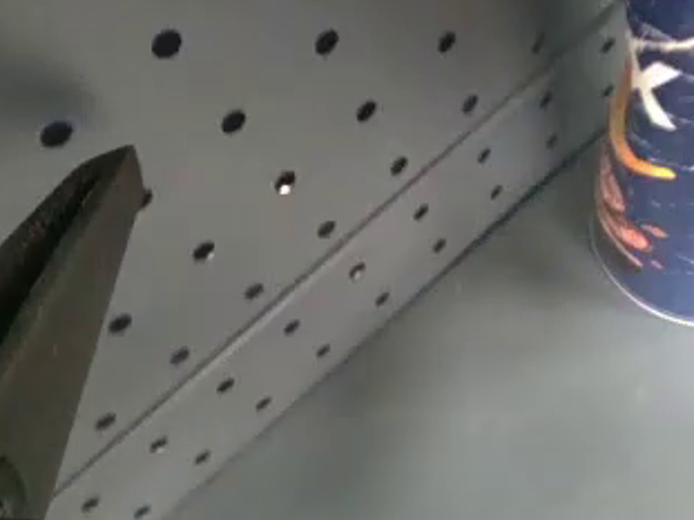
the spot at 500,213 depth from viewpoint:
24 centimetres.
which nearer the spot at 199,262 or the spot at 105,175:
The spot at 105,175.
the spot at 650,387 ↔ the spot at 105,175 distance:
16 centimetres.
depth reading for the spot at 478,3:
17 centimetres.
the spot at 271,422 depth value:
23 centimetres.
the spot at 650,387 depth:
20 centimetres.
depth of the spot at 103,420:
19 centimetres.
